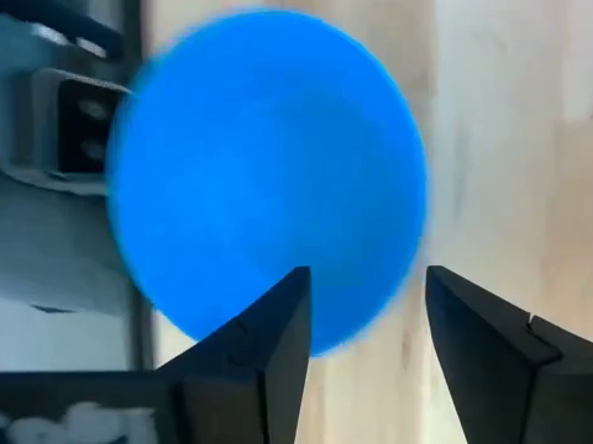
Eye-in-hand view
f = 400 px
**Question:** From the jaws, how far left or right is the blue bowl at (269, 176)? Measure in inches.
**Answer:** About 1.7 inches left.

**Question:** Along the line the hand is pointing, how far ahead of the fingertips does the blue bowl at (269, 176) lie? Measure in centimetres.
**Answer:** 7.9 centimetres.

